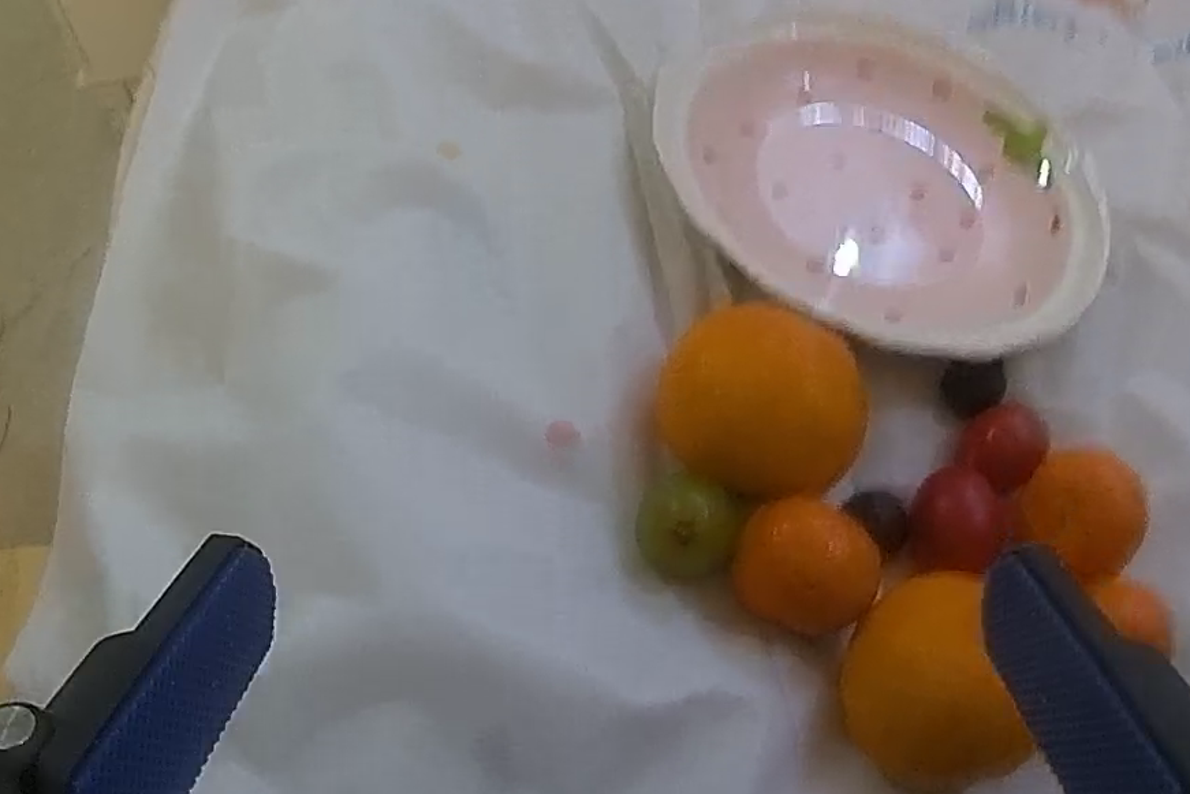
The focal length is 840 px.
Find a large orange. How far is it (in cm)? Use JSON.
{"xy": [760, 406], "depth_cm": 23.1}
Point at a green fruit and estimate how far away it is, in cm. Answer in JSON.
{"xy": [685, 517], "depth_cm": 22.8}
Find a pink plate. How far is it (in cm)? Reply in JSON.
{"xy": [866, 166], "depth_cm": 35.6}
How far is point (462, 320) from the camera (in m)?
0.274
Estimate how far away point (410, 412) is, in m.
0.246
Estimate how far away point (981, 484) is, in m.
0.246
